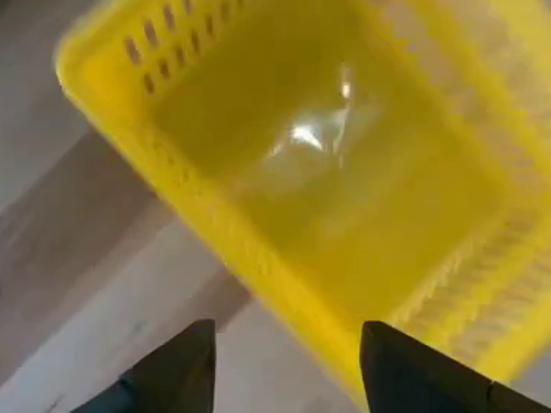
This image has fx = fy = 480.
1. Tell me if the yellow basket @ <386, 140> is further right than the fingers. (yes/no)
yes
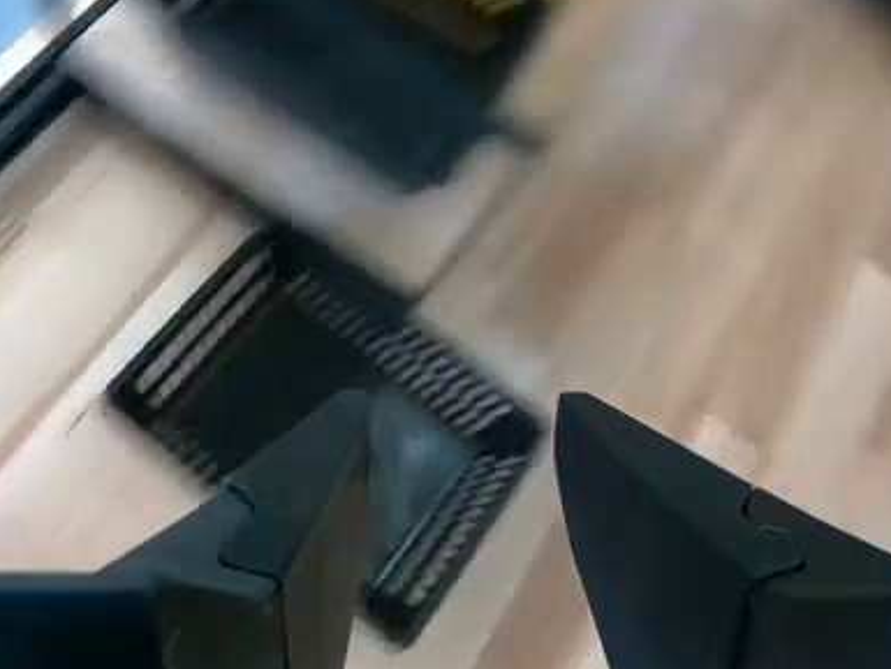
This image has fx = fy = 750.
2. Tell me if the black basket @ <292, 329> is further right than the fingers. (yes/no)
no
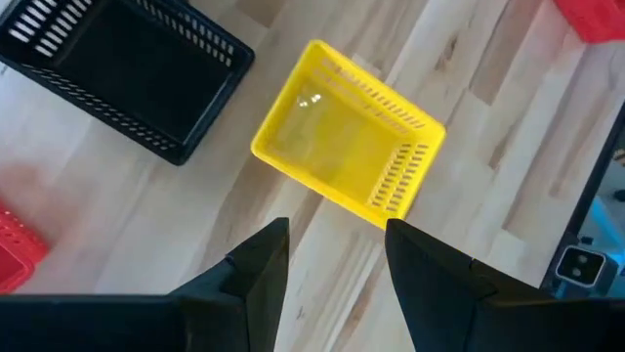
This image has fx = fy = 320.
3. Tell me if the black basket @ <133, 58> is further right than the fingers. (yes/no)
no
